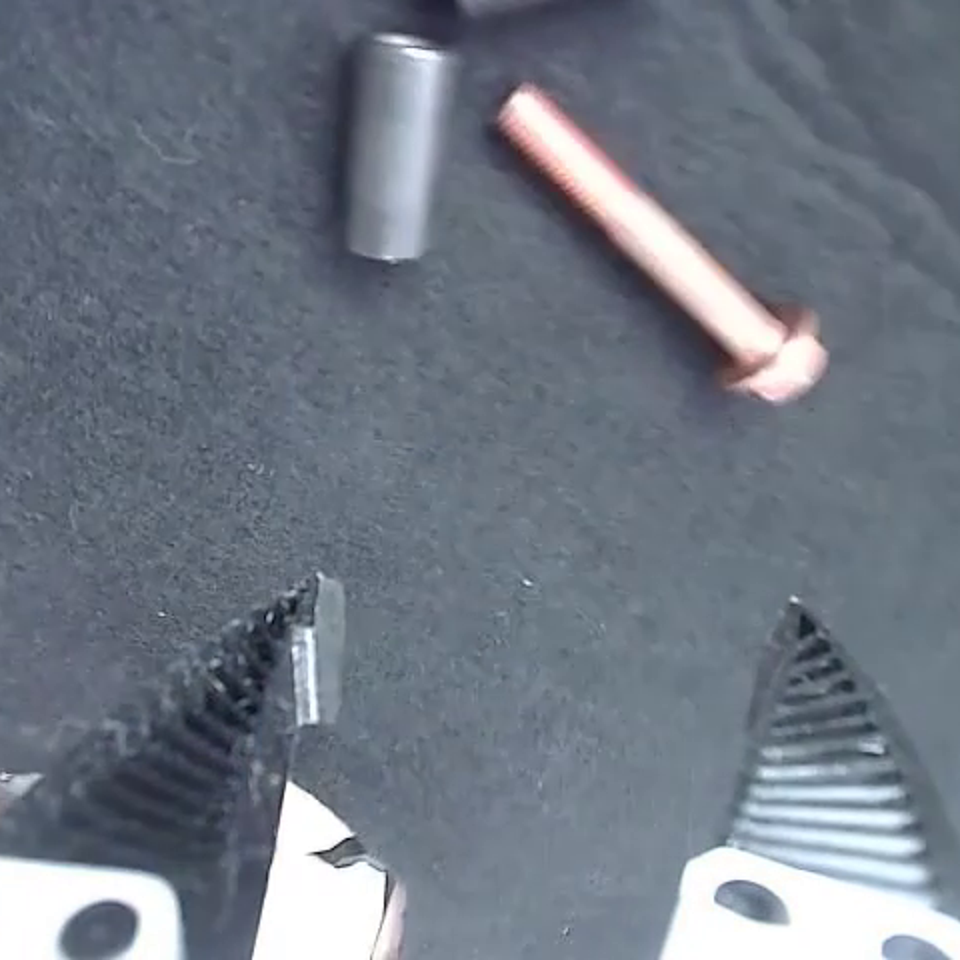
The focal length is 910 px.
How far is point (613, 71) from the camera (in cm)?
16.4
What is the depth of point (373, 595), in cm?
22.3
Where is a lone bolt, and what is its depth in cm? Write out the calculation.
Position in the image: (661, 241)
Edge pixels: (498, 126), (811, 385)
Span in pixels = √((811 − 498)² + (385 − 126)²) = 406 px
Actual span ≈ 7.8 cm
Depth = focal length × actual span ÷ span in pixels = 910 × 7.8 ÷ 406 = 17.5 cm
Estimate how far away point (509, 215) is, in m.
0.177
